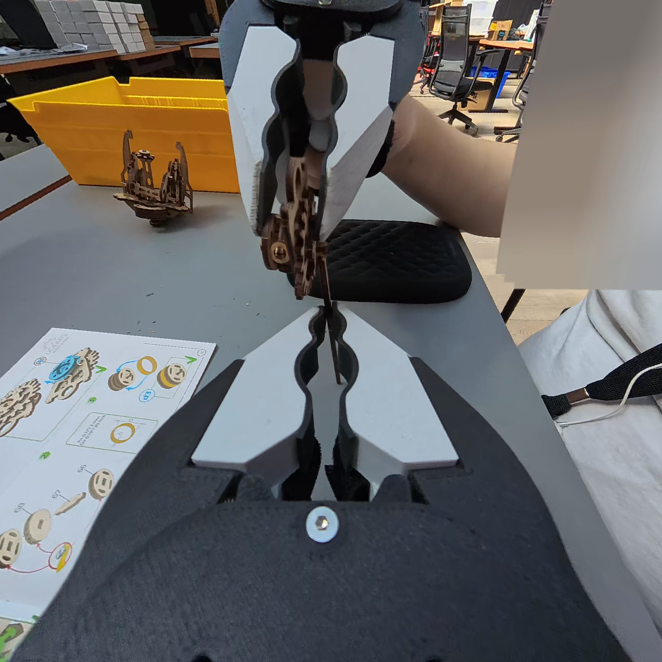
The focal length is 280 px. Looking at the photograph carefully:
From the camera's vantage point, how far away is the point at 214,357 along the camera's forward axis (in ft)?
0.71

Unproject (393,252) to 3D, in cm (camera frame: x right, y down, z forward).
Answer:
(6.3, -8.0, 28.3)

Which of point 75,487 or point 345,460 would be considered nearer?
point 345,460

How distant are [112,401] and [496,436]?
0.23m

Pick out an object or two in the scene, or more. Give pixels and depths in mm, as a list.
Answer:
- gear assembly (286, 247): 106 mm
- yellow bin (83, 131): 364 mm
- grey table (107, 272): 285 mm
- small finished wooden model (152, 206): 322 mm

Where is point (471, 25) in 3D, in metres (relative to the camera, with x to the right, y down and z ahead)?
(1.796, -3.907, 3.550)

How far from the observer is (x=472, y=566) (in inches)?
1.77

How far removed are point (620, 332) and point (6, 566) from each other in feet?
1.37

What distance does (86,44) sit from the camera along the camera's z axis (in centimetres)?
207.8

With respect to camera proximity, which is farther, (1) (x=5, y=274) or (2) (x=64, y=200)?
(2) (x=64, y=200)

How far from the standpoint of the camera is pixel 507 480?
0.06 metres

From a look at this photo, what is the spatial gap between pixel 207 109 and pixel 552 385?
47.0cm

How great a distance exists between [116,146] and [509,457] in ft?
1.75

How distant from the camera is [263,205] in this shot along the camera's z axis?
0.11 metres

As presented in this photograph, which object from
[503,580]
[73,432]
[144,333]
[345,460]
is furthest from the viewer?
[144,333]

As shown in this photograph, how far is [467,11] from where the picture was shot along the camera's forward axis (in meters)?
2.46

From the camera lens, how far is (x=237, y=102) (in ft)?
0.38

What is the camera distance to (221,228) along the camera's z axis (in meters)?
0.35
